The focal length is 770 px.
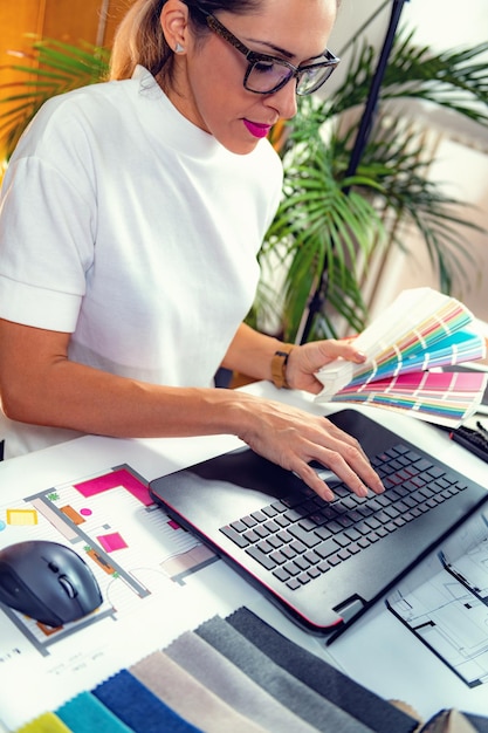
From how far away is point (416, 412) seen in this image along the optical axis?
3.43 feet

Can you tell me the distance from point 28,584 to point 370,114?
4.65 ft

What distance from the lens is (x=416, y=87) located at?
2.00 m

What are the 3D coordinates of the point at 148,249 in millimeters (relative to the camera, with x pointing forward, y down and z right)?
(1072, -162, -134)

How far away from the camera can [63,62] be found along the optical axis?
1749mm

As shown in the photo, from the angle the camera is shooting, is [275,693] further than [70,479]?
No

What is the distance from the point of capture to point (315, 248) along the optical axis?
1774 mm

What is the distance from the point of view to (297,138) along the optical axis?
1913 mm

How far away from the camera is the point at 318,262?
179 cm

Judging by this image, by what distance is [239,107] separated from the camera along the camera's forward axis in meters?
1.00

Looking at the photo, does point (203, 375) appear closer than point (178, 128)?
No

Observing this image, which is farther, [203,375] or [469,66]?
[469,66]

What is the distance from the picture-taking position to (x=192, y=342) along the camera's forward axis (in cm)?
119

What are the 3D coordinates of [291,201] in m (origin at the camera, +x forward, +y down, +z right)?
(1.80, -0.39, 0.11)

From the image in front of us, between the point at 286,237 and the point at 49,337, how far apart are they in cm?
103

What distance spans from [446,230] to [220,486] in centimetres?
171

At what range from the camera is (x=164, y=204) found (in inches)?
43.2

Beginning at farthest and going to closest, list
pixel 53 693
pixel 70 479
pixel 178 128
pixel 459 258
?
pixel 459 258 → pixel 178 128 → pixel 70 479 → pixel 53 693

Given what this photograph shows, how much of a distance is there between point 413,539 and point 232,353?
561 millimetres

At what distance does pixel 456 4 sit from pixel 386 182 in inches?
23.4

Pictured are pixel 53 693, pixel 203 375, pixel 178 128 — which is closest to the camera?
pixel 53 693

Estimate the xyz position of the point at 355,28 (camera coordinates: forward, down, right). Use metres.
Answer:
(1.92, -0.85, 0.28)

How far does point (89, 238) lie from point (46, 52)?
895 mm
